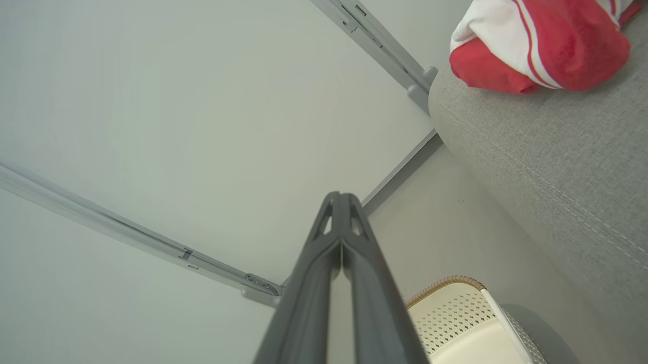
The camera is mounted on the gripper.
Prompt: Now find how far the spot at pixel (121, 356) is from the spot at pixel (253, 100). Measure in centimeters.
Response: 82.1

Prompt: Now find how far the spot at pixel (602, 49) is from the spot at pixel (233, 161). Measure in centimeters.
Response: 87.4

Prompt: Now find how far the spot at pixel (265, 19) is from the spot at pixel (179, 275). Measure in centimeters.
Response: 85.2

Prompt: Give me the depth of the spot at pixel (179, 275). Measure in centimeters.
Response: 92.1

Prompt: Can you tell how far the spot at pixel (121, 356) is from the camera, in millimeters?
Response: 745

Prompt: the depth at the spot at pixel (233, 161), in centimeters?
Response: 89.1

